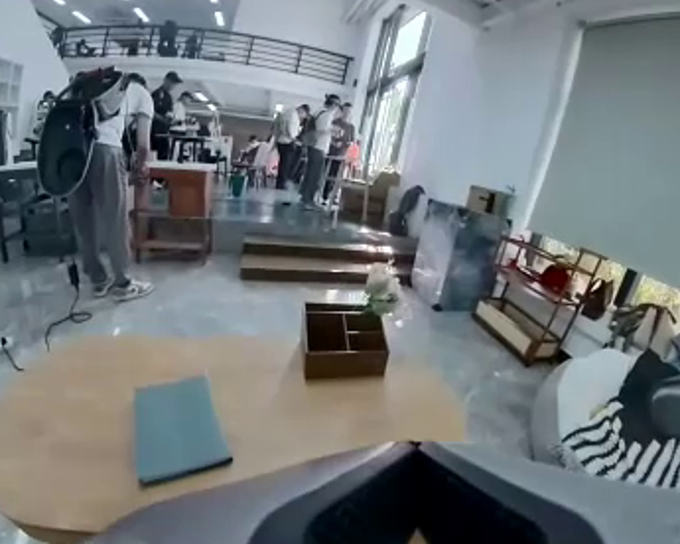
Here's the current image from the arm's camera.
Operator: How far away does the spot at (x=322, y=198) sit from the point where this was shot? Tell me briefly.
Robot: Close to 4.192 m.
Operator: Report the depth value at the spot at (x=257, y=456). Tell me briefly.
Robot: Estimated at 0.443 m.
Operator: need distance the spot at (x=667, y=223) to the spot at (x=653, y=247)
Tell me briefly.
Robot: Around 0.164 m, point to point.
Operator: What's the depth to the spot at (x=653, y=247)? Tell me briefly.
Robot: The spot at (x=653, y=247) sits about 1.123 m away.
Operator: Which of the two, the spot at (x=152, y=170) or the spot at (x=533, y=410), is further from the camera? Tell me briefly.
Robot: The spot at (x=152, y=170) is deeper.
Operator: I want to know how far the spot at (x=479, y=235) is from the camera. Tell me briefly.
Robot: Depth: 1.932 m.
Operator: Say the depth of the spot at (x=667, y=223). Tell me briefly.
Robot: Close to 1.039 m.
